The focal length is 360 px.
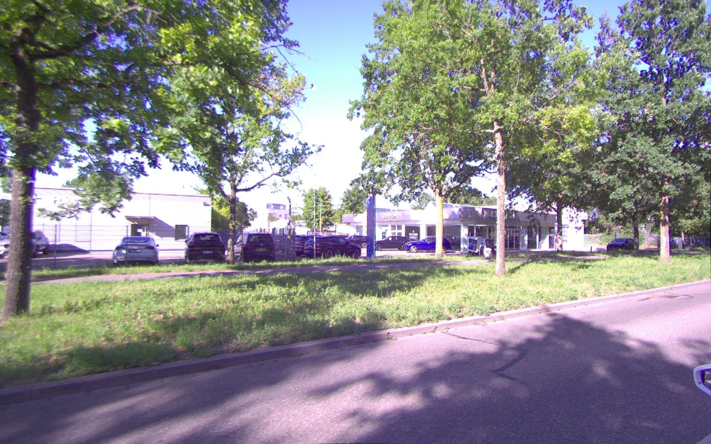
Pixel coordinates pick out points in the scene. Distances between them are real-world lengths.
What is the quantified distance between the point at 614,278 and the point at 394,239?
30.9 m

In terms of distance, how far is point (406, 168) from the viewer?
21756 mm

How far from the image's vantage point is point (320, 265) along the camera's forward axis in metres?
13.8

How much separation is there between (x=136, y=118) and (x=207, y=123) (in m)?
0.88

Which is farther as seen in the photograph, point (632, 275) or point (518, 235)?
point (518, 235)

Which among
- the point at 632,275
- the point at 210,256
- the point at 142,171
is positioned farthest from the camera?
the point at 210,256

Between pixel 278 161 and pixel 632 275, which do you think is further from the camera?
pixel 278 161

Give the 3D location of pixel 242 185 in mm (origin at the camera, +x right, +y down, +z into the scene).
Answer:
(-5254, -1695, 16511)

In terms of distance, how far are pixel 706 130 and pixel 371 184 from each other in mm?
16899

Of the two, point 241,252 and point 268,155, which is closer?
point 268,155

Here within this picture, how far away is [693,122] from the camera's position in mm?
16857

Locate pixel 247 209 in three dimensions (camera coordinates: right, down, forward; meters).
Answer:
(-18.28, -2.36, 60.39)

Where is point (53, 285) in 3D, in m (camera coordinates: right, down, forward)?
(-6.58, 1.27, 7.86)

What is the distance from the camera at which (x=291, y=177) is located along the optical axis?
16.4 metres

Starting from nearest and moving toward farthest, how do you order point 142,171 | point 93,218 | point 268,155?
point 142,171 < point 268,155 < point 93,218

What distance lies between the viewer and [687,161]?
57.4ft

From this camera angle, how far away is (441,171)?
67.4 ft

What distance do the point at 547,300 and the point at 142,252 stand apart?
664 inches

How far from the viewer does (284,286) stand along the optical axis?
29.4ft

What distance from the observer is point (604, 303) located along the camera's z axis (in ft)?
26.0

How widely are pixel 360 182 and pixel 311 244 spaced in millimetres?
4554

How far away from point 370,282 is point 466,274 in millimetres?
3324

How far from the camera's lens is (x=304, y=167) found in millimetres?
19014
